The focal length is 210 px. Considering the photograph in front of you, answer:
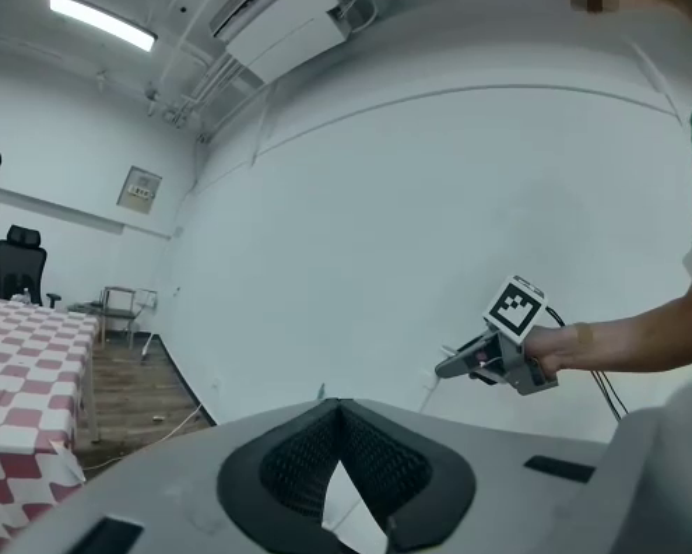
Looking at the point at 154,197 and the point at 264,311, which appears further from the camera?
the point at 154,197

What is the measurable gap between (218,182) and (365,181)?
1879 mm

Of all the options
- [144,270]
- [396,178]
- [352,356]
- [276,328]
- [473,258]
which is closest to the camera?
[473,258]

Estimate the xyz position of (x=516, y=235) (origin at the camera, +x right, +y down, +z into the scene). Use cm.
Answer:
(51.7, -13.5, 55.0)

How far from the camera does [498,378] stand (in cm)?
26.9

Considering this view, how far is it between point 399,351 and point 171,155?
3611mm

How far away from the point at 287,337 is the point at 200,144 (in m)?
3.377

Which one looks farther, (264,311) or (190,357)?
(190,357)

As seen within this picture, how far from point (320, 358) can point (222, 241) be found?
51.35 inches

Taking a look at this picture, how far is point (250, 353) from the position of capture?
3.466ft

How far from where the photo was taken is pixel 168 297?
216.1cm

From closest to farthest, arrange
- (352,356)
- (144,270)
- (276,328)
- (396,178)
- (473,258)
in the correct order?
(473,258), (352,356), (396,178), (276,328), (144,270)

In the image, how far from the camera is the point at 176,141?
2247 millimetres

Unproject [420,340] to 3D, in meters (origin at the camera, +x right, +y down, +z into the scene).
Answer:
(0.237, 0.199, 0.635)

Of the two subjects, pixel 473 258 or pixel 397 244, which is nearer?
pixel 473 258

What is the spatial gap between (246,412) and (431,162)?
151.7 centimetres

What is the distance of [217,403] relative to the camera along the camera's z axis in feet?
3.805

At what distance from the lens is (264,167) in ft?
4.774

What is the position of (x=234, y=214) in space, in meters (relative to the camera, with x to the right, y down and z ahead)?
(-0.881, -0.511, 1.542)

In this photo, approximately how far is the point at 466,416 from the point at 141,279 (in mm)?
3490

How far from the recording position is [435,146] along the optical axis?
2.503 feet

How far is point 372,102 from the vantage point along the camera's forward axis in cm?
101.1

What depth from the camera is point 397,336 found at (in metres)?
0.678
